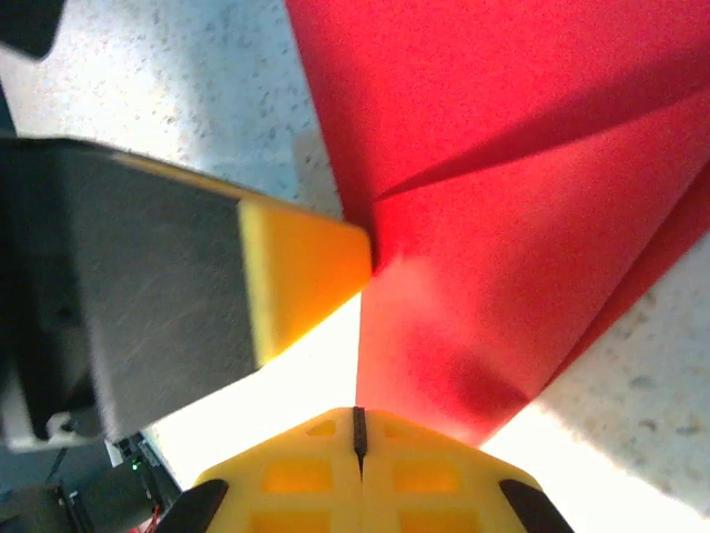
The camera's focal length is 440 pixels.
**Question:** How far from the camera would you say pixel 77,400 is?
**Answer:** 95 mm

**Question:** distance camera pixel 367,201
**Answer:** 113 mm

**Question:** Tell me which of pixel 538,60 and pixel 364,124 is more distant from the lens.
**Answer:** Pixel 364,124

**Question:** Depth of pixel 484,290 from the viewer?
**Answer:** 94 mm

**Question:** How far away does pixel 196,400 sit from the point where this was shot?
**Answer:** 90 mm

